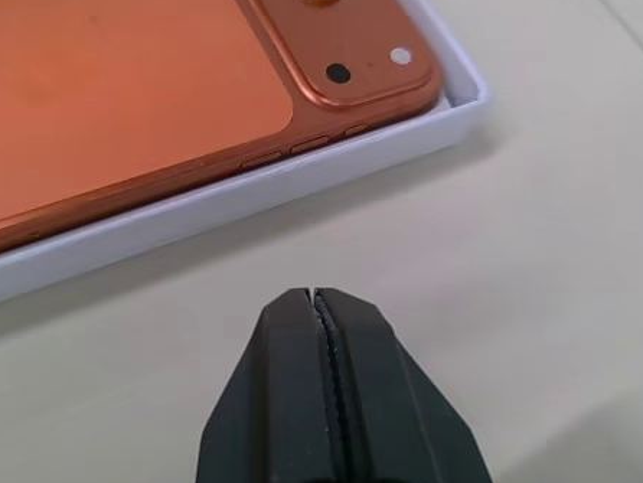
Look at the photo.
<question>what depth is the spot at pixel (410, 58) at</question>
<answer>around 177 mm</answer>
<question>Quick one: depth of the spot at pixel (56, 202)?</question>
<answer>around 131 mm</answer>
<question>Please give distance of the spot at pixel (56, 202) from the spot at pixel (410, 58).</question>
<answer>around 110 mm</answer>
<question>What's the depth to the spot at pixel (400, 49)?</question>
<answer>around 177 mm</answer>
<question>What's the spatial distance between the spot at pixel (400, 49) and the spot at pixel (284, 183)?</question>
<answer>around 57 mm</answer>
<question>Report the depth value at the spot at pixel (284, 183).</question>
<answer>around 159 mm</answer>
